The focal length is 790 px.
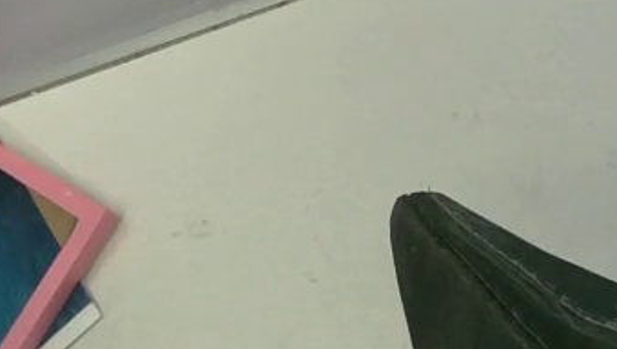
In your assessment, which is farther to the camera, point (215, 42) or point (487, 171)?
point (215, 42)

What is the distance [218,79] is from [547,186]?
12.39 inches

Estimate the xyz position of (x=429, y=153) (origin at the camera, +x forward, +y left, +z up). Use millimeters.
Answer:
(646, -93, 18)

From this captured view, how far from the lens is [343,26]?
0.727 meters

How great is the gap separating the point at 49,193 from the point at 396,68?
34.6 cm

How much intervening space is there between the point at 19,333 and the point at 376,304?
1.043ft

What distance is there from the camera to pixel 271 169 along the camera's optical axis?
69.1 cm

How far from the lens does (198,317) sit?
2.161ft

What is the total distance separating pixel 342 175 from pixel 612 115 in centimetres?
20.7

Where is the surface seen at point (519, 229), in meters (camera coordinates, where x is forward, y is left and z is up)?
(0.600, -0.150, -0.039)

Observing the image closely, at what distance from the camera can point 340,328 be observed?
0.615 m

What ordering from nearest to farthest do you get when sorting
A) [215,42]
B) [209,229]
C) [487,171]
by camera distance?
1. [487,171]
2. [209,229]
3. [215,42]

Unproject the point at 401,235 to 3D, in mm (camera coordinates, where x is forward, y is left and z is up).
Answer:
(148, -16, -11)

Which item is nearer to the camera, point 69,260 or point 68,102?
point 69,260

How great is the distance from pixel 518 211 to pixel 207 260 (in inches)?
9.94

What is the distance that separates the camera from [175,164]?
0.729m

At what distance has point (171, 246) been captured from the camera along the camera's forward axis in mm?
694

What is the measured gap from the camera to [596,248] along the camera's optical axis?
0.577 m

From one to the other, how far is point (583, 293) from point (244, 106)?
64.5 centimetres

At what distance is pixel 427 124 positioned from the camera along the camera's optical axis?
658mm

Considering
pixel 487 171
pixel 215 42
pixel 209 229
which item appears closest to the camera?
pixel 487 171

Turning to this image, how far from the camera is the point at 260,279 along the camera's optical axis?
0.654m

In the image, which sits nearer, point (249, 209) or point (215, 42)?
point (249, 209)
